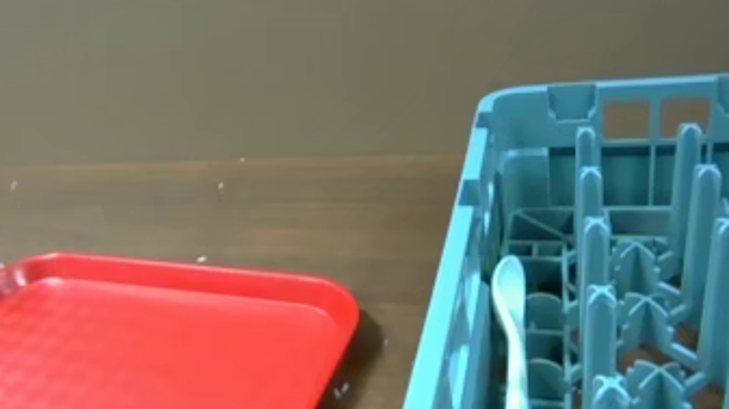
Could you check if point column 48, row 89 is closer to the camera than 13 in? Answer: Nope
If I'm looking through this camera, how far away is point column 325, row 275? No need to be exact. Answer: 48 cm
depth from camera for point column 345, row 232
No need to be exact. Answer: 53 cm
